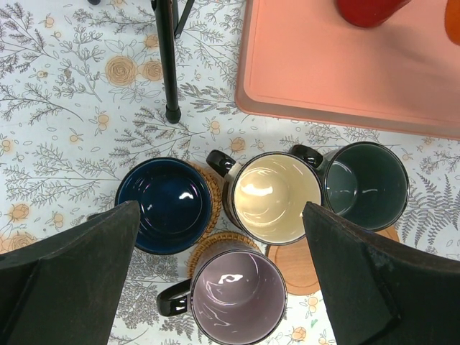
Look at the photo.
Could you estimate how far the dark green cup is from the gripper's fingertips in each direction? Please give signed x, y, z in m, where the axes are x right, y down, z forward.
(0.169, -0.016, 0.189)
